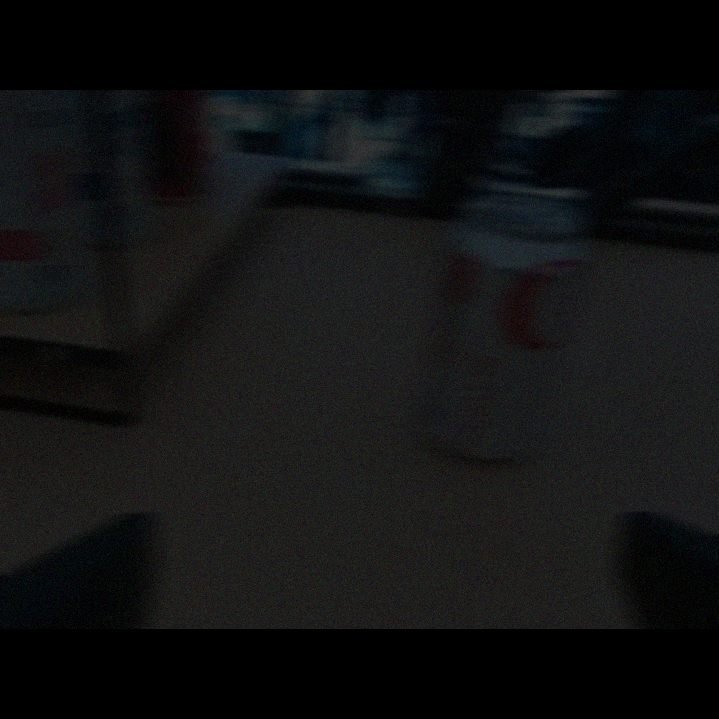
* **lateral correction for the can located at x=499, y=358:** right
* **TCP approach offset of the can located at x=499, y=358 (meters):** 0.245
